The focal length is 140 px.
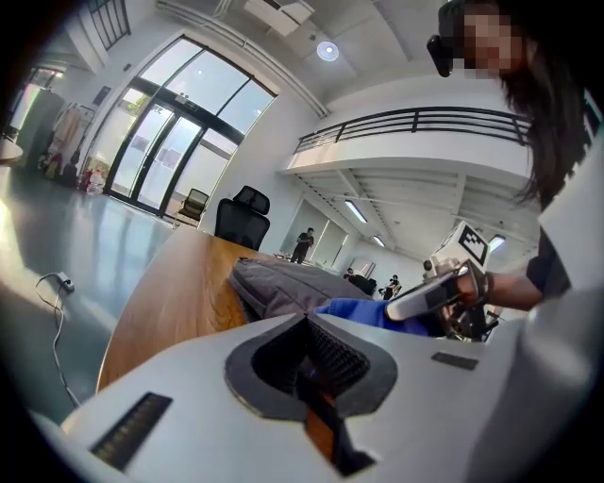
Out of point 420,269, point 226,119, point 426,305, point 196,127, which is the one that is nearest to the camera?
point 426,305

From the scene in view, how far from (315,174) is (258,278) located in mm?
3671

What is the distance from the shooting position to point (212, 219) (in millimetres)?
3047

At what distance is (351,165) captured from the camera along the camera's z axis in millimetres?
2067

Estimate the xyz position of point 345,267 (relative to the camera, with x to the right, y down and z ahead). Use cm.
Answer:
(164.9, 100.5, 545.5)

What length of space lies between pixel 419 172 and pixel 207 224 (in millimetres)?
4321

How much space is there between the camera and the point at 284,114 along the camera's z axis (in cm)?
321.4

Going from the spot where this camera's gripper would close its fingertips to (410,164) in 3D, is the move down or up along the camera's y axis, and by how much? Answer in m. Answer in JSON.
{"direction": "up", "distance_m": 1.039}

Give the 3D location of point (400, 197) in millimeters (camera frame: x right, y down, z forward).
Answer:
(2025, -936, 2590)

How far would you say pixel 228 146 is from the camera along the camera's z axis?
3.00 m

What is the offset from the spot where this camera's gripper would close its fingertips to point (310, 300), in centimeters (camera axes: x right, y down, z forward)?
(0.4, 4.6, 12.2)

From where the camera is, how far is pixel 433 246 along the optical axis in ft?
11.75

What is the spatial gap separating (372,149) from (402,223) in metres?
2.66

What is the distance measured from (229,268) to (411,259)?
560.9 centimetres

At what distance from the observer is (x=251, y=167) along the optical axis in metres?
3.24

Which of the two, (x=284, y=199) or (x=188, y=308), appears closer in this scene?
(x=188, y=308)

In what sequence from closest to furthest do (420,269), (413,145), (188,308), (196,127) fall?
(188,308), (413,145), (196,127), (420,269)

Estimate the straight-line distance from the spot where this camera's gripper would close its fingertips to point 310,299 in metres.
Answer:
0.13

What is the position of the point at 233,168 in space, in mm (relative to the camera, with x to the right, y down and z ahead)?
(-1704, -1787, 3015)

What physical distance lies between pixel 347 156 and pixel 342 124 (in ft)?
4.75

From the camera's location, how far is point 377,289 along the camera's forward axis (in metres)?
4.77

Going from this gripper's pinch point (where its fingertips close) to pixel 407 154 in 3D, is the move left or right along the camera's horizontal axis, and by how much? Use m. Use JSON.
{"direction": "right", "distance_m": 1.259}

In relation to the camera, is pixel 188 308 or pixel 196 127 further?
pixel 196 127

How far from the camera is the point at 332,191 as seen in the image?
3958 mm

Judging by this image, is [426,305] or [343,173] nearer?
[426,305]

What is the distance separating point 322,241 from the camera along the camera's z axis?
16.937 ft

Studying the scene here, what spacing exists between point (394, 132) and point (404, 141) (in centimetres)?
51.4
